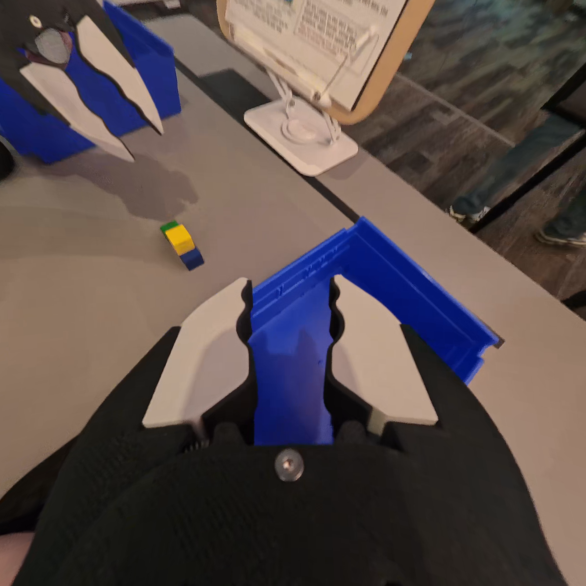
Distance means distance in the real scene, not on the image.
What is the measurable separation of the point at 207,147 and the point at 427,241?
0.461 metres

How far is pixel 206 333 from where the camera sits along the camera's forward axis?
0.090 meters

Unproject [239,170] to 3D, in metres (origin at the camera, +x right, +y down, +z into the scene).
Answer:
(-0.103, -0.233, 0.469)

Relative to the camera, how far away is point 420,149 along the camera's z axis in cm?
181.4

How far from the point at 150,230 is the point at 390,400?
428mm

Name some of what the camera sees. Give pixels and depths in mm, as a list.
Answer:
- blue bin [412, 285]: 316 mm

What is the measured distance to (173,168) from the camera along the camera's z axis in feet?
1.473

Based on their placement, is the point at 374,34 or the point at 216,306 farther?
the point at 374,34

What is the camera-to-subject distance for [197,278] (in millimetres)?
366

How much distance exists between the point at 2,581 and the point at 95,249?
34.4 cm

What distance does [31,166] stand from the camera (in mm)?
409

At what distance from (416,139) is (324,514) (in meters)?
2.376

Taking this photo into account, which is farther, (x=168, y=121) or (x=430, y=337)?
(x=168, y=121)

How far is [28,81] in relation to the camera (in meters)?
0.202

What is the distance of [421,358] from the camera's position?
0.260ft

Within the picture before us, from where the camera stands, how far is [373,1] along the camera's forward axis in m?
0.292

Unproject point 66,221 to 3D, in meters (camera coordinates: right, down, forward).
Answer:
(-0.346, -0.110, 0.375)

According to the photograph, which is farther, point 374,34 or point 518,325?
point 518,325
